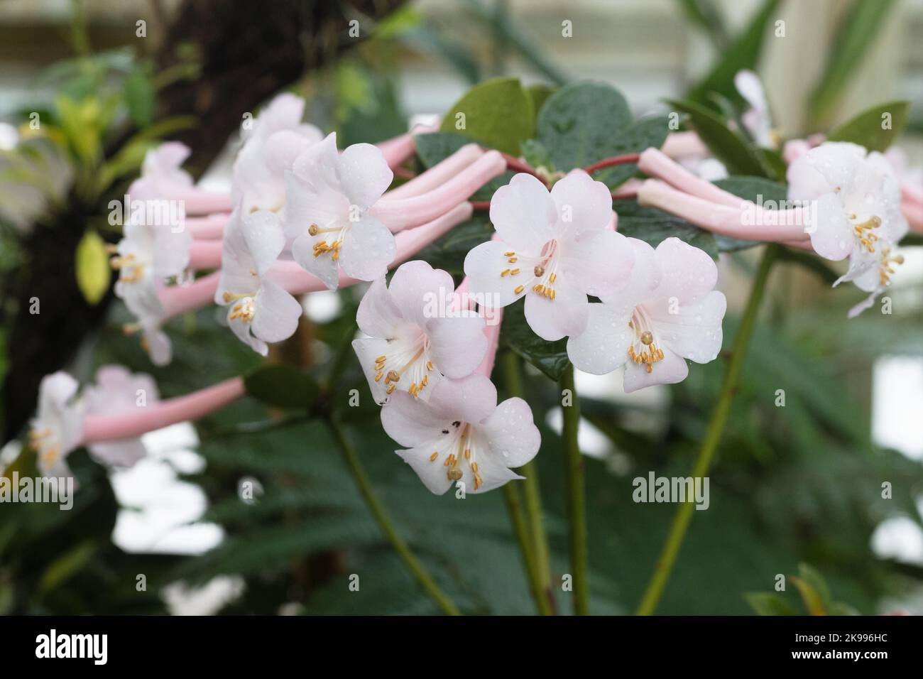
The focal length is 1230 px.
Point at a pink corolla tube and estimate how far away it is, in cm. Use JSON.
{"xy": [162, 414], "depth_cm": 42.3}
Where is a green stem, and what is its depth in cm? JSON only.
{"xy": [709, 436], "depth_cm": 42.0}
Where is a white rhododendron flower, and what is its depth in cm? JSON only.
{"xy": [852, 212], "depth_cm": 35.2}
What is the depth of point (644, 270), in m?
0.324
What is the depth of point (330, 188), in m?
0.336
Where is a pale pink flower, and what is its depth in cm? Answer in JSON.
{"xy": [551, 251], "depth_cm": 33.1}
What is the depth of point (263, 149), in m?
0.366
